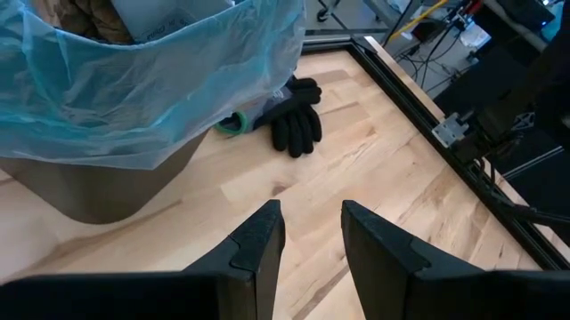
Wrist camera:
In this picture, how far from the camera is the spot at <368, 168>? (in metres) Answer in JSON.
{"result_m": 0.501}
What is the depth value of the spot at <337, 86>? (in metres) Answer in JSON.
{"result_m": 0.598}
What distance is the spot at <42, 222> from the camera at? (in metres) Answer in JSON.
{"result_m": 0.247}
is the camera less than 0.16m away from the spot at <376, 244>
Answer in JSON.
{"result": true}
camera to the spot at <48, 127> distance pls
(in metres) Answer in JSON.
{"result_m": 0.120}
